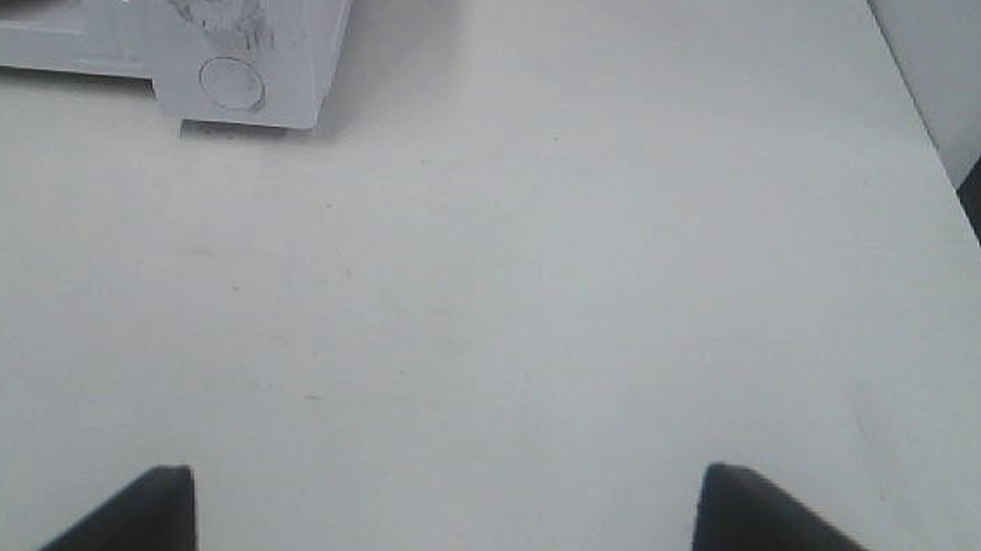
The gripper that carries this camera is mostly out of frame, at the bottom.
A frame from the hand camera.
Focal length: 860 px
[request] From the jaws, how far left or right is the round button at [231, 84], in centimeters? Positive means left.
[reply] +11.5
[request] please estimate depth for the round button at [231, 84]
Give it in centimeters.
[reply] 49.4
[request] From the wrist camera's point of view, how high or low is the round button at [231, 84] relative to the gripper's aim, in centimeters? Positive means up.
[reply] +1.3
